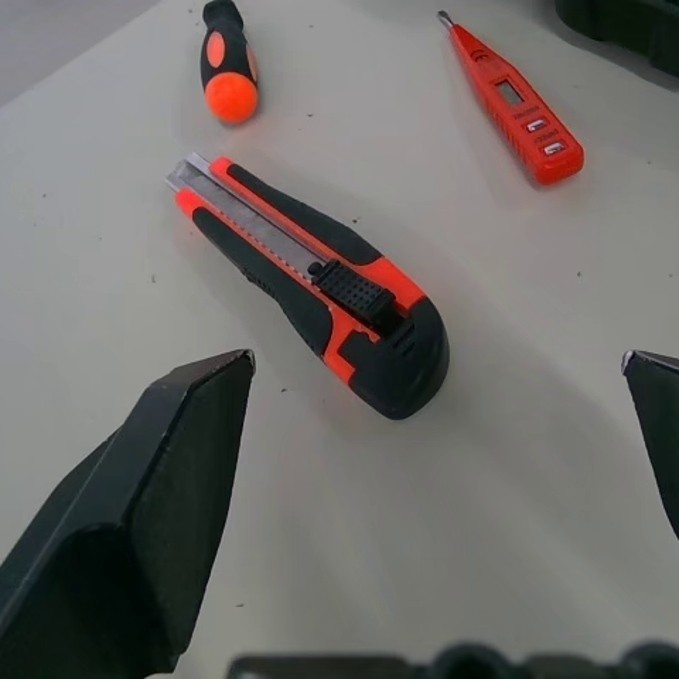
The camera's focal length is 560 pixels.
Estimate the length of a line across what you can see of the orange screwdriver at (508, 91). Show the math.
Actual size ≈ 1.9 cm
Endpoints: (486, 110), (524, 78)
Apparent size = sqrt((524 - 486)^2 + (110 - 78)^2) = 50 px
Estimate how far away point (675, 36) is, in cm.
18.6
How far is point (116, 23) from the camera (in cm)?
30.7
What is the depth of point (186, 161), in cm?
23.1
